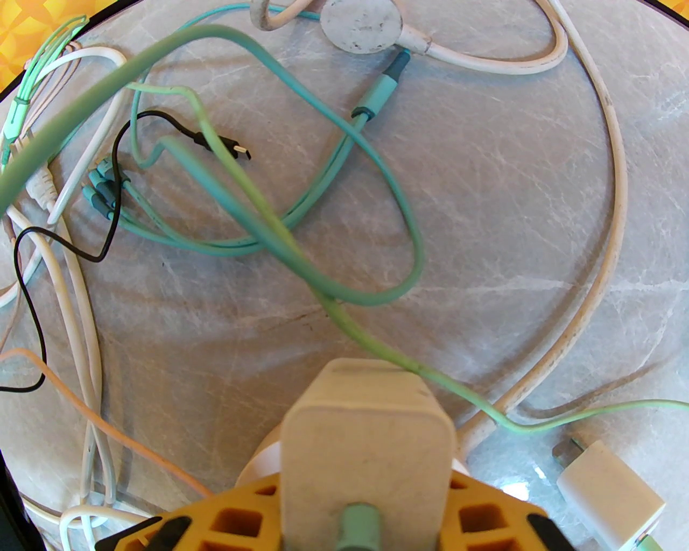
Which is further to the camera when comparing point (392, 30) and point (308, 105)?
point (308, 105)

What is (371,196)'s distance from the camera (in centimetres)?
14.2

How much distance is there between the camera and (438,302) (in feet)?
0.462

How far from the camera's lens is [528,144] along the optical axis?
13.8cm

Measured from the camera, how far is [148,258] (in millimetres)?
148

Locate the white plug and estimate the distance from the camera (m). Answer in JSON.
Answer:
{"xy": [366, 431], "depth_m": 0.057}

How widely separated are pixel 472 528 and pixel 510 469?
0.087 m

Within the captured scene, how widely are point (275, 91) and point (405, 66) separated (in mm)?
60

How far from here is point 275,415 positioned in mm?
145

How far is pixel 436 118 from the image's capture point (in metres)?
0.140

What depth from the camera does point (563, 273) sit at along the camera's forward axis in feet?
0.450

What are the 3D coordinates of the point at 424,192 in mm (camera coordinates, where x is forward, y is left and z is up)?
(141, -31, 42)

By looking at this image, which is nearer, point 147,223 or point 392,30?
point 392,30

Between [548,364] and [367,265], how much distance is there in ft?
0.295

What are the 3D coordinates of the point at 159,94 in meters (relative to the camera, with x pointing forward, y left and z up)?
(0.148, 0.101, 0.108)

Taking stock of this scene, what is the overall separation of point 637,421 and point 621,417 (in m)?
0.015

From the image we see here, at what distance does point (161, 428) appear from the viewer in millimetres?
149
